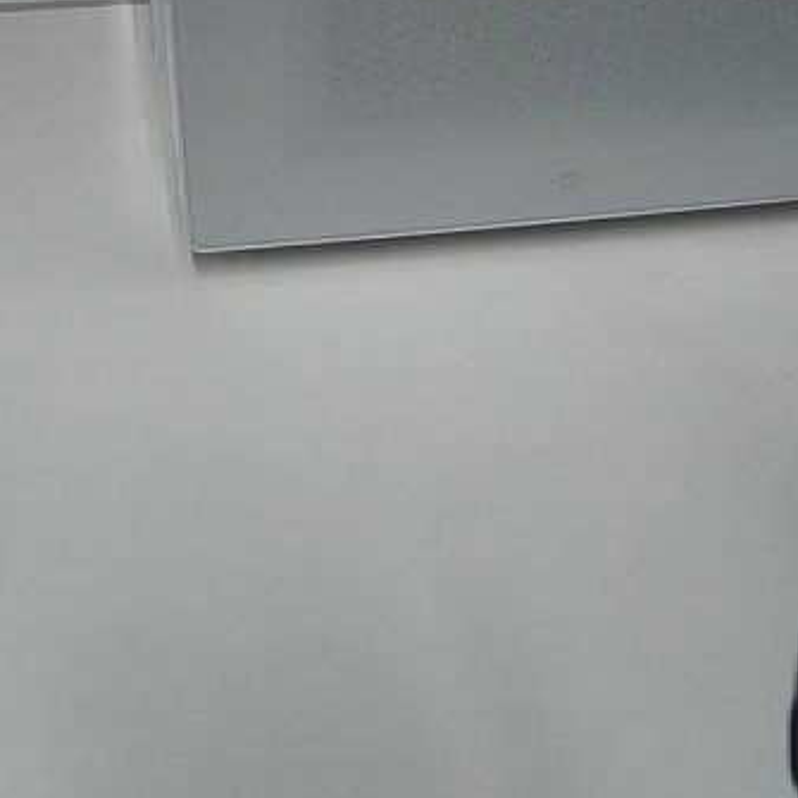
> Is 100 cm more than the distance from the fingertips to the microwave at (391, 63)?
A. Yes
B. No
A
